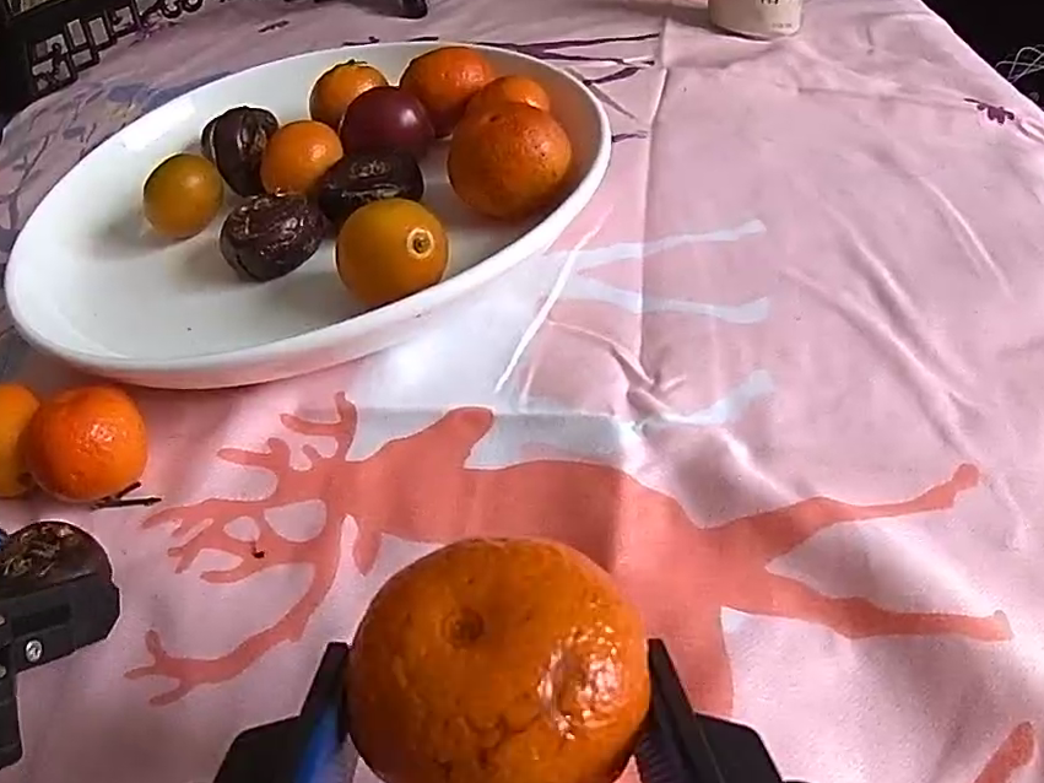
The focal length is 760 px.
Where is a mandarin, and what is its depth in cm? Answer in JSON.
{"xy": [497, 684], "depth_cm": 9.7}
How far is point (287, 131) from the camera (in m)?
0.280
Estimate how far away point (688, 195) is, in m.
0.283
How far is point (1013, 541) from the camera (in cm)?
16.8
